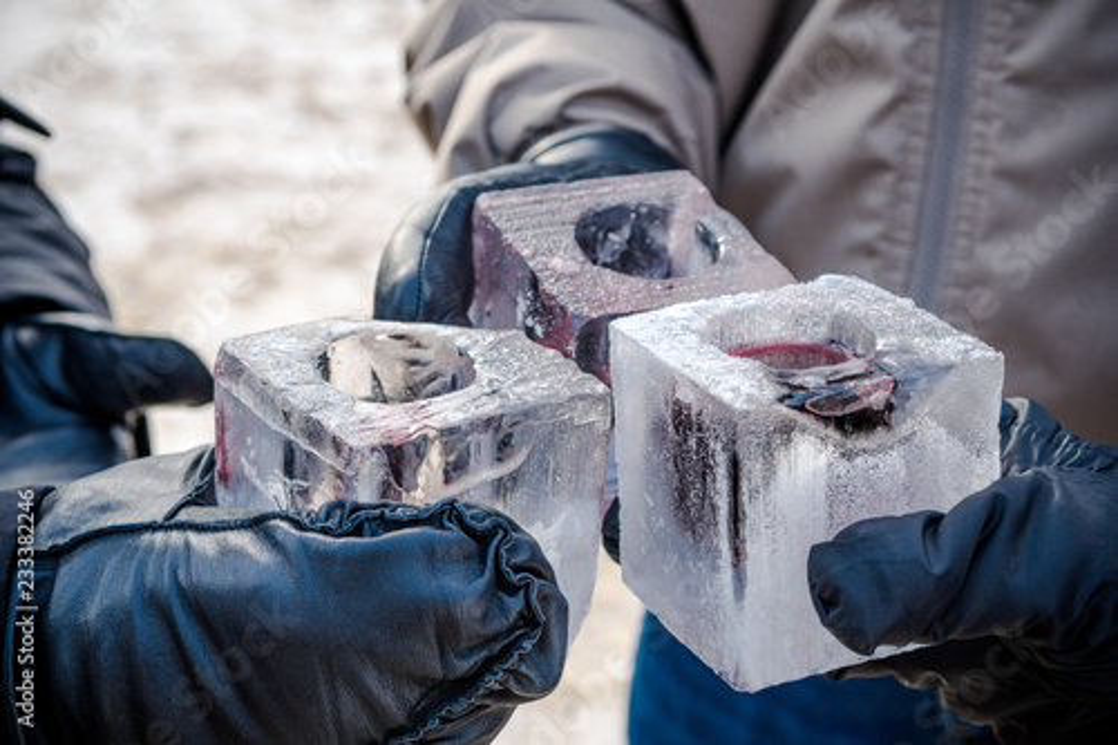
Length of the ice cup with dark liquid at pixel (417, 430) (longest side), in centimetres? Answer: 9.5 centimetres.
What is the true 3D distance from the ice cup with dark liquid at pixel (417, 430) to the black leather glove at pixel (448, 220), in centimetres? Answer: 11.3 centimetres.
Which is closer to the camera if you compare the black leather glove at pixel (448, 220) and the ice cup with dark liquid at pixel (417, 430)? Answer: The ice cup with dark liquid.
